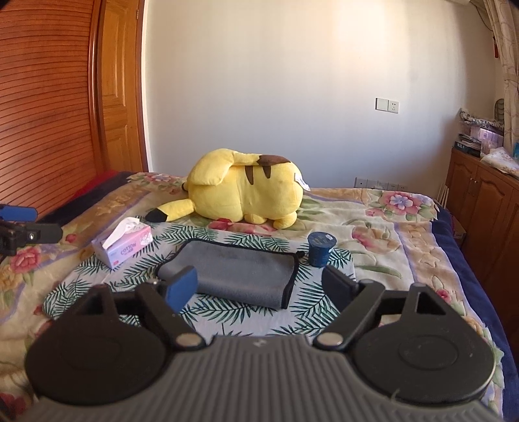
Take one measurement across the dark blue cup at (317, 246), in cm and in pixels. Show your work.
Physical span: about 8.0 cm
Endpoints: (310, 264), (325, 232)
Span in the image = sqrt((325 - 310)^2 + (264 - 232)^2) = 35 px
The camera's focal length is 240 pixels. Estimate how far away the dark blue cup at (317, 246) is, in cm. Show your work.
Depth = focal length * physical span / span in the image = 240 * 8.0 / 35 = 54.9 cm
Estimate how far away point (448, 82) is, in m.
1.072
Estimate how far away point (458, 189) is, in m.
1.185
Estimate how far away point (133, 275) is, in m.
0.474
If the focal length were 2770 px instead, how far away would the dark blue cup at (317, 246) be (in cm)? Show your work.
Depth = focal length * physical span / span in the image = 2770 * 8.0 / 35 = 633.1 cm
